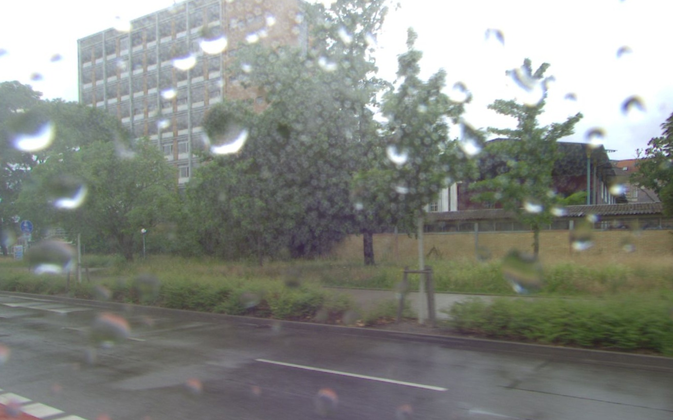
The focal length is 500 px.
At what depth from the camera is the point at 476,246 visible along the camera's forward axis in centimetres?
3027

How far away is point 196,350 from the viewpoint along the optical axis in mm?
8157

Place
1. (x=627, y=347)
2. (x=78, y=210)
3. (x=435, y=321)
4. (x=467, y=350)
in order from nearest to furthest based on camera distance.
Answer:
(x=627, y=347), (x=467, y=350), (x=435, y=321), (x=78, y=210)

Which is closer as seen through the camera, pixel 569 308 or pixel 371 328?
pixel 569 308

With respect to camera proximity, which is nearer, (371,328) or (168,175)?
(371,328)

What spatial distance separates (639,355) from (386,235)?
26021 mm

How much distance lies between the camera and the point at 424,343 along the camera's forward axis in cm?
909

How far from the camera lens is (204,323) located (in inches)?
456

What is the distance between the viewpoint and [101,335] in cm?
968

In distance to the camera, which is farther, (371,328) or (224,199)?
(224,199)

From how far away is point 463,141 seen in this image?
30.8ft

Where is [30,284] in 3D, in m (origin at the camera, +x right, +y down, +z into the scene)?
(-12.10, 2.85, 19.89)

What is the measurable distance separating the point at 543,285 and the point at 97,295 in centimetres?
1431

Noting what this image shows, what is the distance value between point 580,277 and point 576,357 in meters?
8.04

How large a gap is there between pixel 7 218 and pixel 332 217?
46648 mm

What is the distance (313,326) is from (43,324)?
6069 millimetres

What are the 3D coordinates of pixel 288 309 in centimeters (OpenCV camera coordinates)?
(-110, 222, 1158)

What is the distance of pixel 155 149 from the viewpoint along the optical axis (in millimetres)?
32416

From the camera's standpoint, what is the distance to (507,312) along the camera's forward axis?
876 centimetres

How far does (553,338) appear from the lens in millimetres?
8074

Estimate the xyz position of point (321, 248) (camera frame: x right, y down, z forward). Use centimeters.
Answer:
(-107, 265, 3553)

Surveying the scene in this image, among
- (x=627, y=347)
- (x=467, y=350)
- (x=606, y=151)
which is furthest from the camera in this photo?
(x=606, y=151)

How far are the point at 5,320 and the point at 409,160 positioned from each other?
33.2 feet
